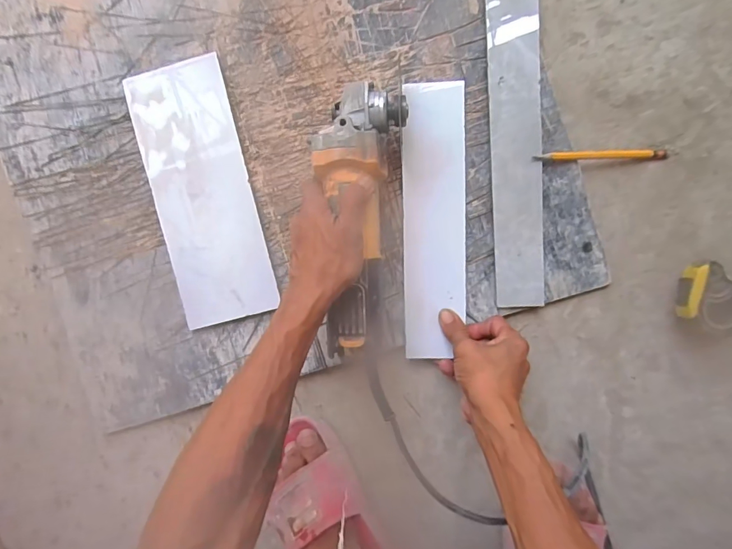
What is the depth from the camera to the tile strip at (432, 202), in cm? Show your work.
Edges: (432, 81), (434, 358)
Physical span across the view ~ 30.0 cm
Span in pixels = sqrt((434 - 432)**2 + (358 - 81)**2) = 277 px
Focal length ~ 420 px
Depth = focal length * physical span / span in pixels = 420 * 30.0 / 277 = 45.5 cm
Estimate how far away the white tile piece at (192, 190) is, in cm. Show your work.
Edges: (169, 64), (239, 319)
Physical span across the view ~ 30.4 cm
Span in pixels = sqrt((239 - 169)**2 + (319 - 64)**2) = 264 px
Depth = focal length * physical span / span in pixels = 420 * 30.4 / 264 = 48.4 cm
